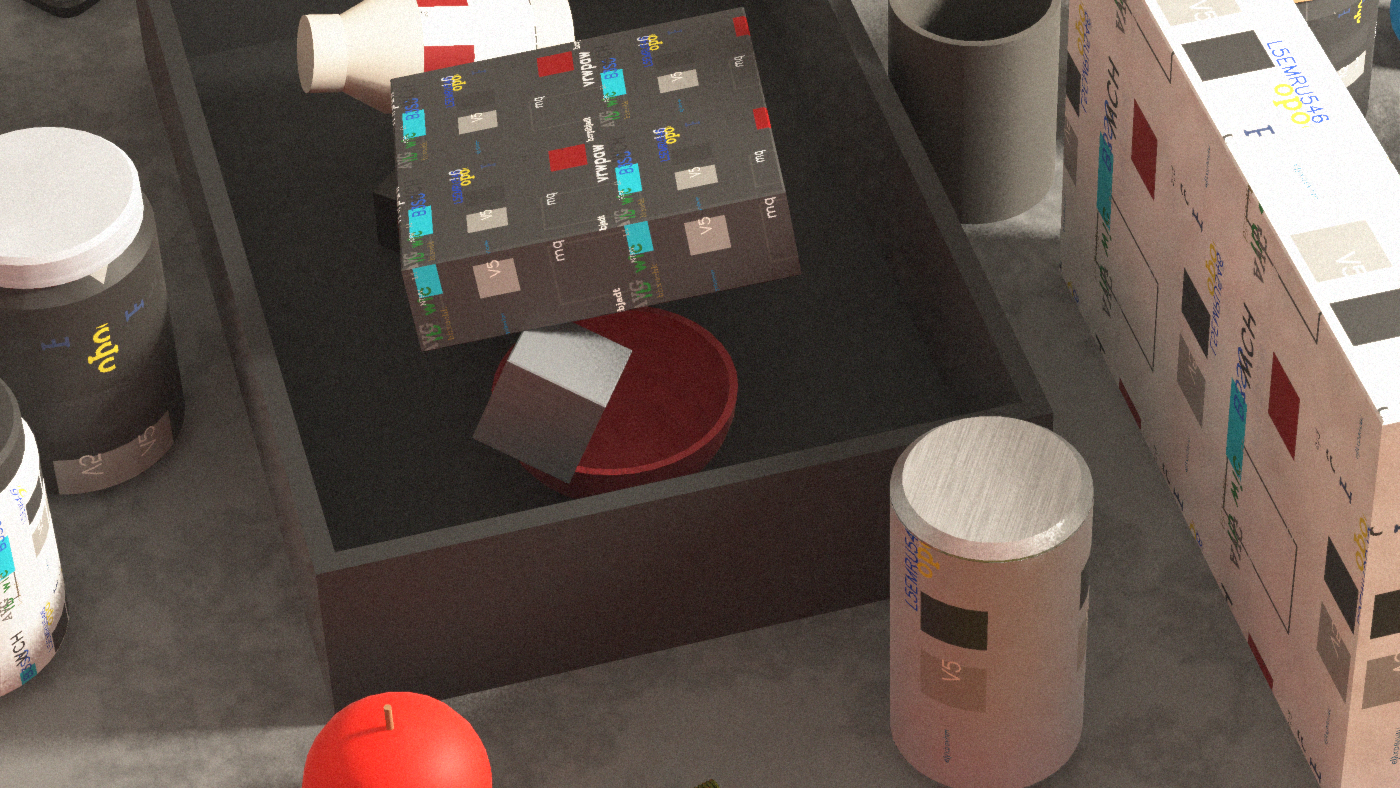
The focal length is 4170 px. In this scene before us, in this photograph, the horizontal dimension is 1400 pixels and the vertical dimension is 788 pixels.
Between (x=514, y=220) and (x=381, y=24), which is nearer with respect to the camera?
(x=514, y=220)

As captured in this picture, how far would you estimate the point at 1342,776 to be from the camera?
54.47 inches

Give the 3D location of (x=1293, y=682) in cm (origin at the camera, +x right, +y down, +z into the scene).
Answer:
(20.1, 9.8, 141.5)

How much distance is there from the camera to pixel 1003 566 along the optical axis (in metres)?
1.330

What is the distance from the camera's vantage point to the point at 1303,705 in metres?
1.409

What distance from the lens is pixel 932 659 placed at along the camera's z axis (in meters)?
1.370

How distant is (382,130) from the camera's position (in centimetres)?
166.9

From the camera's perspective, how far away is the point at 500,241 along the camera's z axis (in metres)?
1.447

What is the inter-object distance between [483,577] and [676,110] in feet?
0.651

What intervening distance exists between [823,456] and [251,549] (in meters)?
0.223

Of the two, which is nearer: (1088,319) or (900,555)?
(900,555)

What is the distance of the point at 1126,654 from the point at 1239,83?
0.684 ft

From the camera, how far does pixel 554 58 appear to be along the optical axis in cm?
155.8

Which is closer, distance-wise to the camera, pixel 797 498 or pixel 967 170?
pixel 797 498

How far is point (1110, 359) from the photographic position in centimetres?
155.5

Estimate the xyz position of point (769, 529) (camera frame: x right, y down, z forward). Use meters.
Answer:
(0.024, 0.047, 1.439)

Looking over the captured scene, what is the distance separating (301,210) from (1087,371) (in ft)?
1.041
